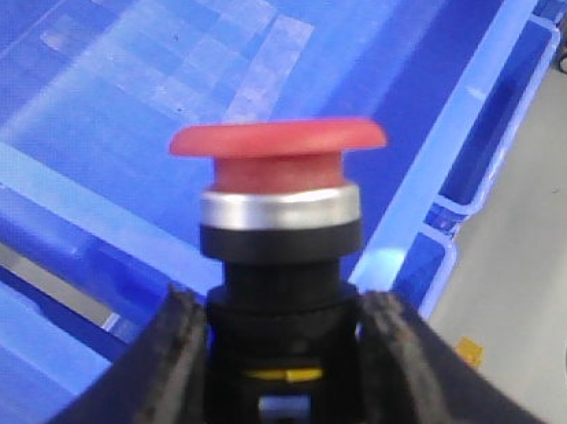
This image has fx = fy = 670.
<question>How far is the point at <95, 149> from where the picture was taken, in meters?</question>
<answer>Judging by eye, the point at <95, 149> is 0.446 metres from the camera.</answer>
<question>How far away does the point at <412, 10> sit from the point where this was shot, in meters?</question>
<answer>The camera sees the point at <412, 10> at a depth of 0.546 metres.</answer>
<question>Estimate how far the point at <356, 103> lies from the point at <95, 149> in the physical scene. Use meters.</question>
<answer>Taking depth into account, the point at <95, 149> and the point at <356, 103> are 0.189 metres apart.</answer>
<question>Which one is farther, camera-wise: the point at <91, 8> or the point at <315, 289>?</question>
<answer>Measured from the camera, the farther of the point at <91, 8> and the point at <315, 289> is the point at <91, 8>.</answer>
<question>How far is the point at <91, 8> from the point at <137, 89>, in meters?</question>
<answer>A string stretched from the point at <91, 8> to the point at <137, 89> would measure 0.081 metres.</answer>
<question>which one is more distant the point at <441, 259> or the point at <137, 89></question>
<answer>Of the two, the point at <441, 259> and the point at <137, 89>, the farther is the point at <441, 259>.</answer>
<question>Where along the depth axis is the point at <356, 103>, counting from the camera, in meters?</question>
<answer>The distance from the camera to the point at <356, 103> is 0.495 metres.</answer>
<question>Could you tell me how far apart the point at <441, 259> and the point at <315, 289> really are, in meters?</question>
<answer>From the point at <441, 259> to the point at <315, 289> it is 0.809 metres.</answer>
